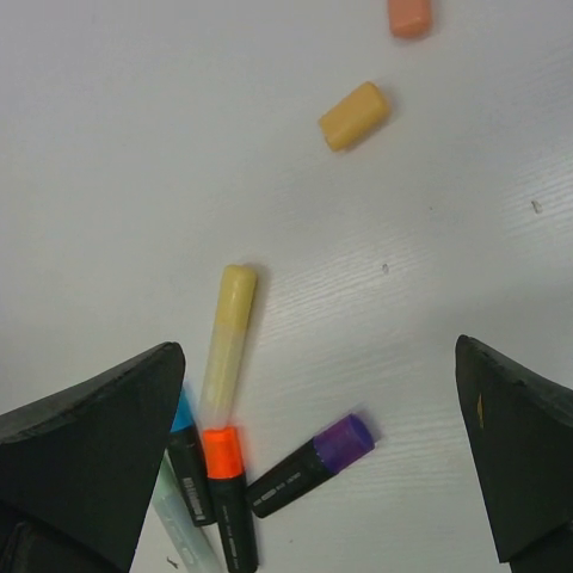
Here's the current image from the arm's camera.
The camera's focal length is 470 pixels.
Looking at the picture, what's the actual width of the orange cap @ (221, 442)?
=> Just about 2.4 cm.
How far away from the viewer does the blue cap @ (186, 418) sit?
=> Around 34.6 cm.
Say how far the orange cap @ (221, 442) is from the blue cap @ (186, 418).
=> Straight line: 3.6 cm.
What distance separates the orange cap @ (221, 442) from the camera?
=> Roughly 32.9 cm.
